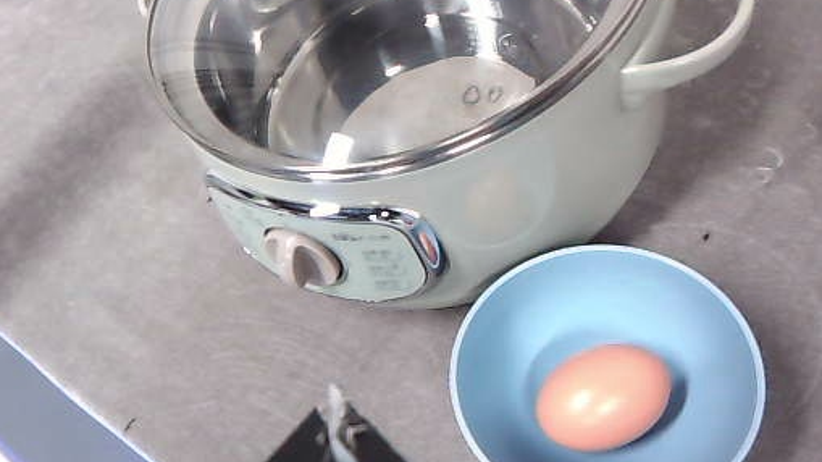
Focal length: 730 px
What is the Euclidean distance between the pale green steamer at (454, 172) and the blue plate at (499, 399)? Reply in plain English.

That's roughly 11.7 cm.

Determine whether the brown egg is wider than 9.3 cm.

No.

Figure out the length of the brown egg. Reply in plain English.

Around 6.1 cm, longest side.

